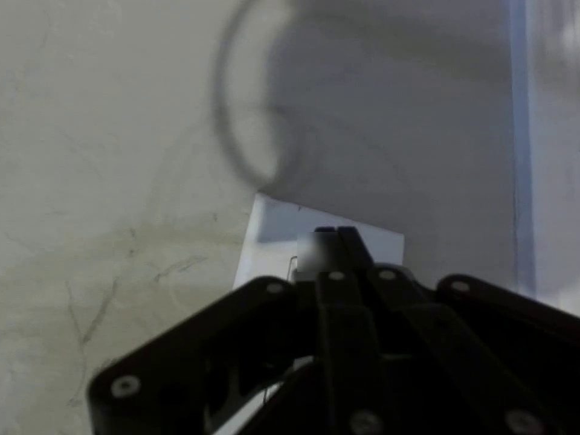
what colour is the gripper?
the gripper is black.
How big is the depth gap between the spot at [269, 241] and the spot at pixel [136, 334]?
0.030 m
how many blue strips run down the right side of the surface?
there's one blue strip.
camera to the spot at pixel [190, 362] distance pls
0.091 m
How far into the scene is the spot at pixel [106, 195], counting from the camera?
0.198 m
Depth check: is the spot at pixel [464, 29] in front of the spot at pixel [521, 235] from the camera's point of view?
No
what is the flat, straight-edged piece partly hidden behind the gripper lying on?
it's lying on a pale, scuffed surface.
